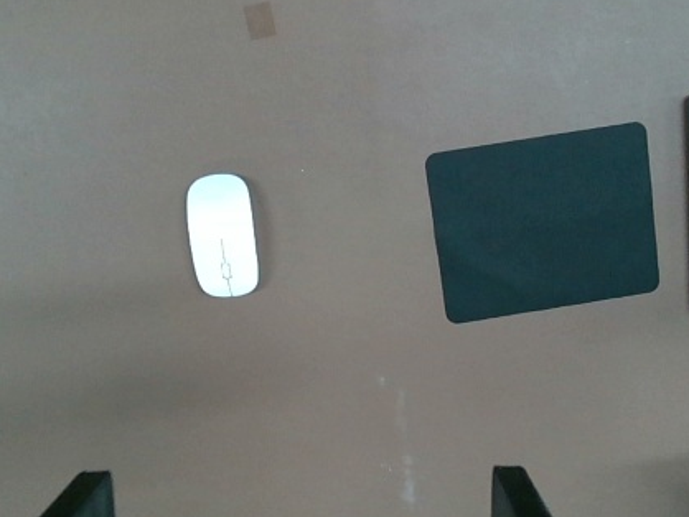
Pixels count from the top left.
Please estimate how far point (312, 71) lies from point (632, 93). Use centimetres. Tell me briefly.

The real-world distance between point (312, 71) and point (632, 93) is approximately 29.2 centimeters.

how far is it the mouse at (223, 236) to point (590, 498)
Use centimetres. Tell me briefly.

distance from the mouse at (223, 236) to point (590, 498) is roughly 44.7 centimeters

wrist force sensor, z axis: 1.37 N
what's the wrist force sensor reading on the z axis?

the wrist force sensor reads 1.37 N on the z axis.

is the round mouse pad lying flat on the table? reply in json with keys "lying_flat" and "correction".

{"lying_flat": true, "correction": "the mouse pad is rectangular with rounded corners, not round"}

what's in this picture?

a white computer mouse and a dark mouse pad sit apart on a plain brownish-grey surface, with two dark gripper tips poking in at the bottom edge.

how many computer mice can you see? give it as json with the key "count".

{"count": 1}

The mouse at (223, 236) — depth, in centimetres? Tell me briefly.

Relative to the camera, the mouse at (223, 236) sits at a depth of 58.0 centimeters.

